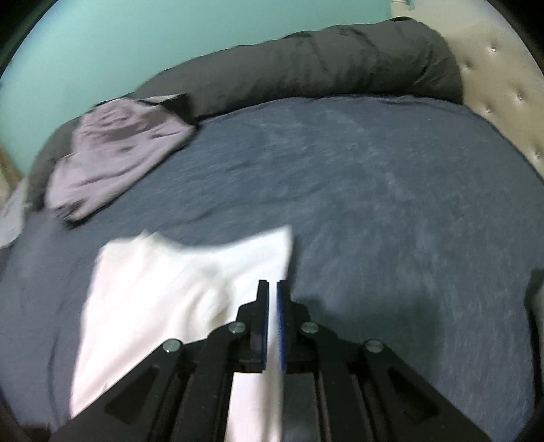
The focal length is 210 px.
<question>Under 300 millimeters from the camera, point (343, 304)?</question>
<answer>yes</answer>
<question>Under 90 millimeters from the camera, point (319, 248)?</question>
<answer>no</answer>
<question>Under 24 millimeters from the camera, point (165, 377)?</question>
<answer>no</answer>
